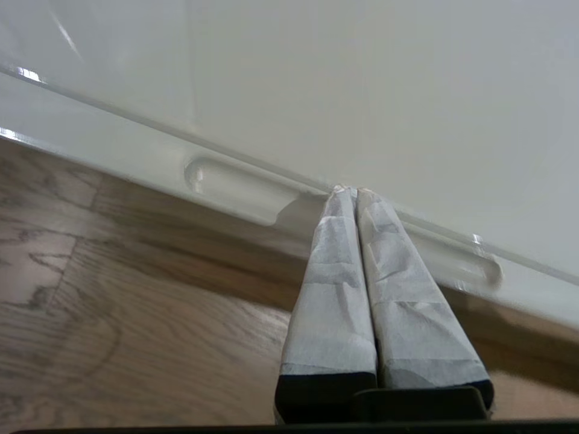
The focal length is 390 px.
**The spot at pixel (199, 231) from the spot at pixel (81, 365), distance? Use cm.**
28.6

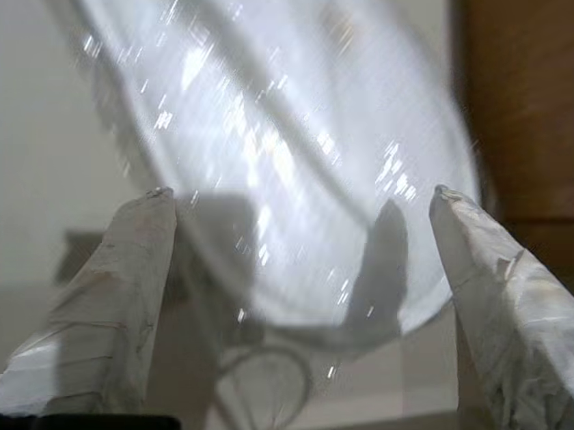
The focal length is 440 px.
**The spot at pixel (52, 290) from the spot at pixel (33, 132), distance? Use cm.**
12.5

